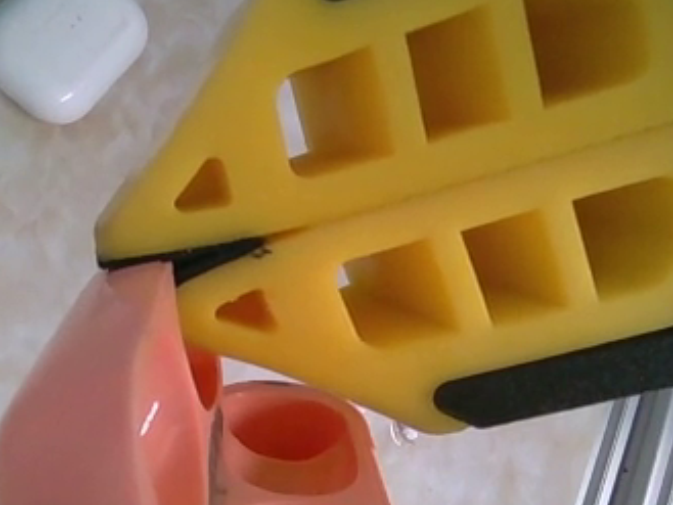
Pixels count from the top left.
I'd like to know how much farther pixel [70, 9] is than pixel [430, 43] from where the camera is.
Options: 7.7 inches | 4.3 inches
7.7 inches
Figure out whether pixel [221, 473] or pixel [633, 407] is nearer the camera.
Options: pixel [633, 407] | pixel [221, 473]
pixel [221, 473]
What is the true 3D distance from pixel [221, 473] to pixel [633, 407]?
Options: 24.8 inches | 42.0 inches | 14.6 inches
14.6 inches
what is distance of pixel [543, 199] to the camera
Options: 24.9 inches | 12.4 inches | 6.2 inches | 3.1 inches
3.1 inches
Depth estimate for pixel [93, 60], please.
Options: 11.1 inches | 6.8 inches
11.1 inches
